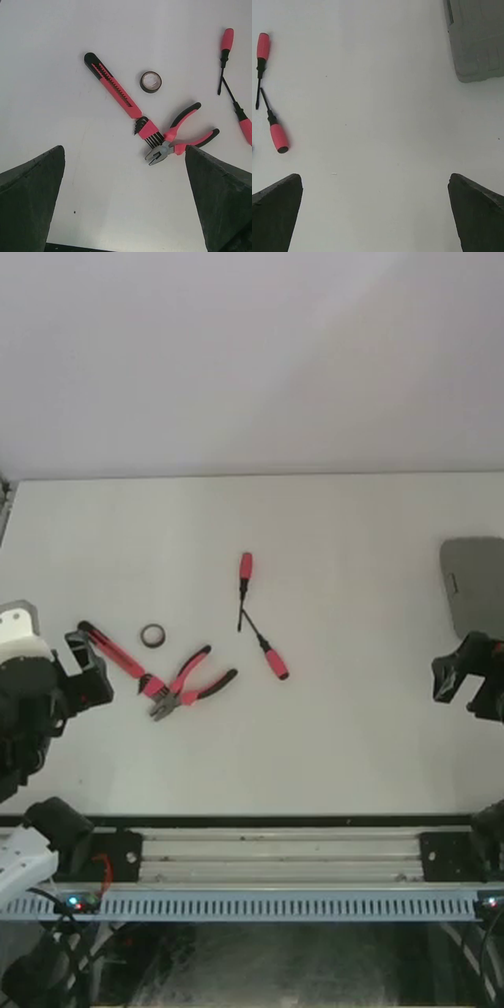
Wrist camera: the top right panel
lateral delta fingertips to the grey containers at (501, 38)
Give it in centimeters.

right 16.5cm

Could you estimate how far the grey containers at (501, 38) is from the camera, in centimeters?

31.7cm

